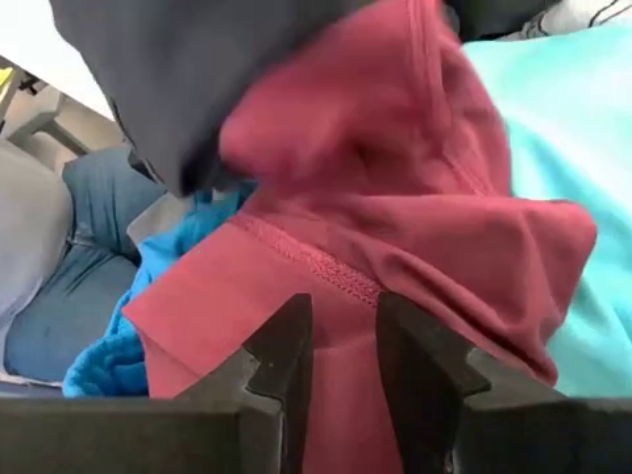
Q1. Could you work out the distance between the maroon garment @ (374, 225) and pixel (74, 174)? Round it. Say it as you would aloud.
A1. eighty-seven centimetres

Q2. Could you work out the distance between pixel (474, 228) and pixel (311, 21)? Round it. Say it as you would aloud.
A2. seven centimetres

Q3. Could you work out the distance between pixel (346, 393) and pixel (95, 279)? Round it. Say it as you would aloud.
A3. seventy-eight centimetres

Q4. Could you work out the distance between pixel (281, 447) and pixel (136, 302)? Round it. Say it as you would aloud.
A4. nine centimetres

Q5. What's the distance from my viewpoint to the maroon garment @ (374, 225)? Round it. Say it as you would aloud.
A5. twelve centimetres

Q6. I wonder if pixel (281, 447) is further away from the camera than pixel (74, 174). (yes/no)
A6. no

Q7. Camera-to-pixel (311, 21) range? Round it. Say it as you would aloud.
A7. eleven centimetres

